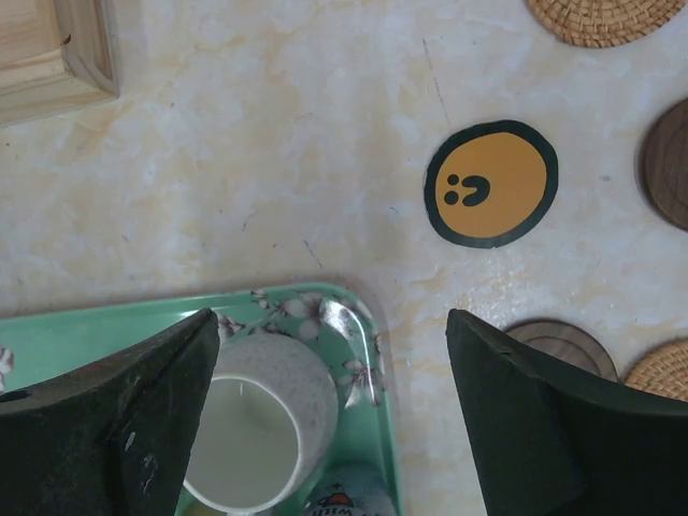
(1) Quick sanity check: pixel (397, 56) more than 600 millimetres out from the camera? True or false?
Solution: false
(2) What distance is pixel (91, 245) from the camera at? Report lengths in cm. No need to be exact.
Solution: 34
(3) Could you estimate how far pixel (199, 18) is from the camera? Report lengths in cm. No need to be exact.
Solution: 31
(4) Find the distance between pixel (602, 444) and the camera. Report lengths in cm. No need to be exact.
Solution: 6
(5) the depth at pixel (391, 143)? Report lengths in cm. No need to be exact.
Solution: 29
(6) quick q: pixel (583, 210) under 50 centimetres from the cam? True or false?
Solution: true
